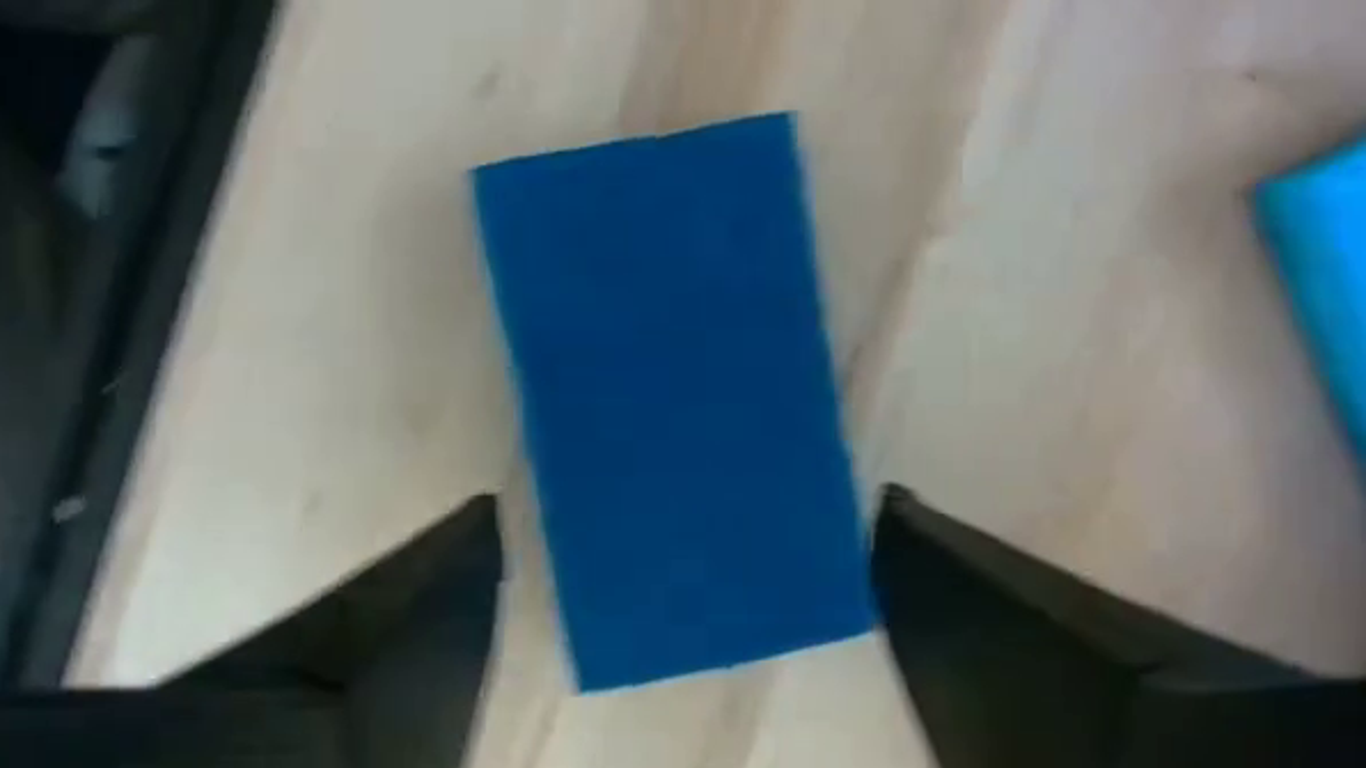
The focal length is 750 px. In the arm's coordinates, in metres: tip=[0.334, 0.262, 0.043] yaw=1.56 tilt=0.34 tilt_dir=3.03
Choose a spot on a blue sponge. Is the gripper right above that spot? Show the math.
Blue sponge: pixel (1312, 198)
Going straight down, the gripper lands at: (668, 492)
Error right in the picture: about 0.135 m
Error up in the picture: about 0.062 m
Picture right, in the arm's axes = (cos(yaw), sin(yaw)) = (cos(1.56), sin(1.56)) = (0.011, 1.000)
Picture up, in the arm's axes = (-sin(yaw), cos(yaw)) = (-1.000, 0.011)
Move = error right * picture right + error up * picture up = 0.135 * (0.011, 1.000) + 0.062 * (-1.000, 0.011) = (-0.061, 0.136) m
Target = tip + move = (0.334, 0.262) + (-0.061, 0.136) = (0.273, 0.398) m
Distance to move = sqrt((-0.061)^2 + 0.136^2) = 0.149 m
Lined up (within 0.02 m)? 0.149 >= 0.02, so no
